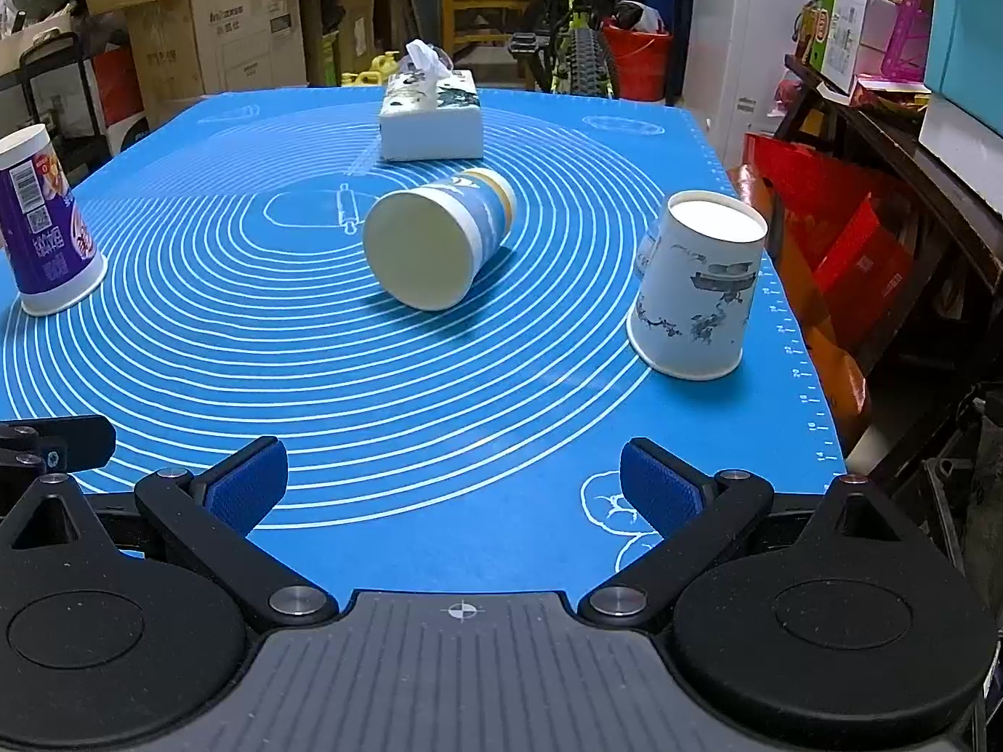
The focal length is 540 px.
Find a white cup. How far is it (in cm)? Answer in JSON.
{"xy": [691, 310], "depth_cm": 24.5}
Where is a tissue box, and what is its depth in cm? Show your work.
Position in the image: (421, 127)
Edges: (379, 117), (481, 113)
Apparent size = √((481 − 379)² + (117 − 113)²) = 102 px
True size ≈ 8.8 cm
Distance = focal length × true size / apparent size = 540 × 8.8 / 102 = 46.6 cm
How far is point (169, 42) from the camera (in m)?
0.97
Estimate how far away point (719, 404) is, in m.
0.25
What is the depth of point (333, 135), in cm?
54.0
